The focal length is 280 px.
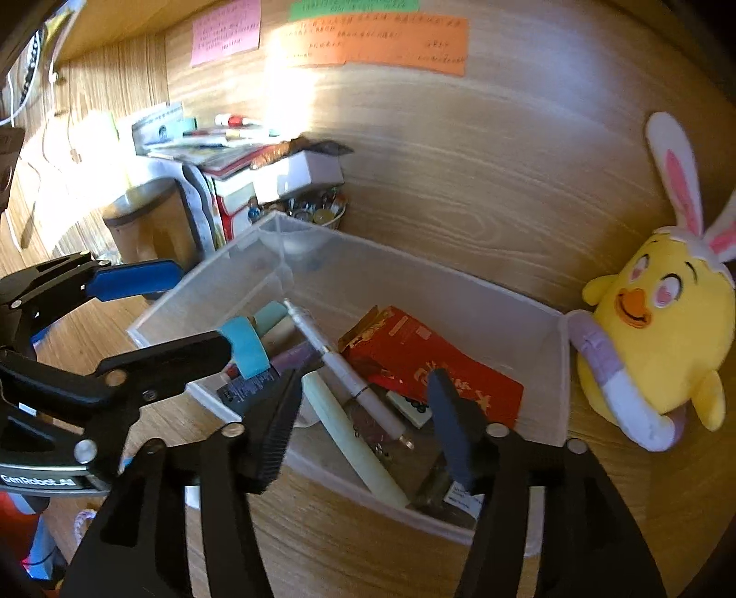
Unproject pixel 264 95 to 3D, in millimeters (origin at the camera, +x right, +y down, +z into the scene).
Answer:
(-120, -259, 265)

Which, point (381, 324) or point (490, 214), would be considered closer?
point (381, 324)

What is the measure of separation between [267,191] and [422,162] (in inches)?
6.34

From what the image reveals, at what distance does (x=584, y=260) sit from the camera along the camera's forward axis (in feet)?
0.76

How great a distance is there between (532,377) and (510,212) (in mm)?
163

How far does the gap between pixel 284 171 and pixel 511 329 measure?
0.809 ft

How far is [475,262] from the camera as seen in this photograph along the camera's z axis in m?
0.30

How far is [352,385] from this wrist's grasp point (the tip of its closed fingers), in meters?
0.05

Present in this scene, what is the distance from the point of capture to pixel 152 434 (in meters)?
0.16

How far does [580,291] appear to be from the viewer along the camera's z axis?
0.832 ft

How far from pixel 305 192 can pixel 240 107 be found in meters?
0.18

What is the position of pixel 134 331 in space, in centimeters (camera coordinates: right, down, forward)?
(-14.5, 1.7, 13.8)

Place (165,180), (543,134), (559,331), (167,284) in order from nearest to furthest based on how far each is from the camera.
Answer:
(167,284) → (559,331) → (543,134) → (165,180)

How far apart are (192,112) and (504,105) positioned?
1.432 feet

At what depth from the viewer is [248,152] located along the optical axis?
0.833 feet

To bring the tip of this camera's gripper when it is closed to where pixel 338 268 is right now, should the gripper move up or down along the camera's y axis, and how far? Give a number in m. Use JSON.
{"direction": "up", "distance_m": 0.068}

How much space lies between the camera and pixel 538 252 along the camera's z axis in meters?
0.26

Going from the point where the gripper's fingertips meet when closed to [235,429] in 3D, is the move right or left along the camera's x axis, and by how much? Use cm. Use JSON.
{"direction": "left", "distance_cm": 3.8}

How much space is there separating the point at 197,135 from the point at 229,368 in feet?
0.94

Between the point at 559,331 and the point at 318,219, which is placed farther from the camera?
the point at 318,219

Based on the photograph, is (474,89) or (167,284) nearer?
(167,284)

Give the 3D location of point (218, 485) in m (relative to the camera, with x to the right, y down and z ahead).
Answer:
(-0.034, 0.043, 0.051)

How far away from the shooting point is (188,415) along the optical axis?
0.18m

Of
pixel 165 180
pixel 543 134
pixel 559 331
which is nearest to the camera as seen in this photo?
pixel 559 331

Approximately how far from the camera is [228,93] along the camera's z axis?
275 millimetres

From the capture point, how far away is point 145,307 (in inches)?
9.96

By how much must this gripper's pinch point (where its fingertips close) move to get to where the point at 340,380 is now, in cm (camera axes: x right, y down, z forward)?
(-1.6, 1.5, 6.1)
